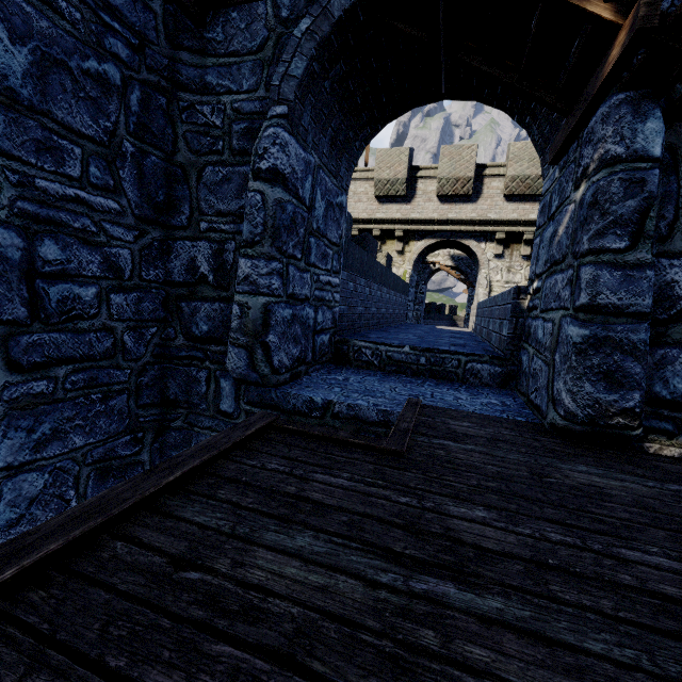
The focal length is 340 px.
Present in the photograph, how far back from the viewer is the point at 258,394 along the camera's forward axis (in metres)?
3.98

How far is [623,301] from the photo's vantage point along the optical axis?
2.64 metres

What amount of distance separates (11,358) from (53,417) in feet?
2.22

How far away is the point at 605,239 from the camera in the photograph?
2.65 m

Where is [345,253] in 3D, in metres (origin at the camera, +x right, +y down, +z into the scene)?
(0.08, -1.51, 5.86)

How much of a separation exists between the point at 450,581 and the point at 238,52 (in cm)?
499

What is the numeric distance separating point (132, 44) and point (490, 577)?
5.28m

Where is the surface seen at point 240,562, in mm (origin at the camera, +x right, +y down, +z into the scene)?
(-382, 839, 1294)

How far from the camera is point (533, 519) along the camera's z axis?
1741mm

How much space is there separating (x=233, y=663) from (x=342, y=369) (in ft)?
14.7

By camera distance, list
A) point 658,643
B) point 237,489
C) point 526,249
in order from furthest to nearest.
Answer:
point 526,249 → point 237,489 → point 658,643

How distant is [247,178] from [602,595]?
4267 millimetres

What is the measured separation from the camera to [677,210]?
269cm

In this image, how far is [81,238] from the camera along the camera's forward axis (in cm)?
324

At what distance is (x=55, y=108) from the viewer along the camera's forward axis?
9.59ft

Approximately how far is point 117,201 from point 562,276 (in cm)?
455

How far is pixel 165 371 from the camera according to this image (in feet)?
13.9

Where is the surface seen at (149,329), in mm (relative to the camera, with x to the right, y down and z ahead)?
(-2268, -133, 4043)

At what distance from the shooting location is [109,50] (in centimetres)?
329

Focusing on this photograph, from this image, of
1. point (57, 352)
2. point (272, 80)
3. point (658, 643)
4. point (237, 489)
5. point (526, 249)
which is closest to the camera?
point (658, 643)

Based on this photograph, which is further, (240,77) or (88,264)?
(240,77)

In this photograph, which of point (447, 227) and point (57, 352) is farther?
point (447, 227)
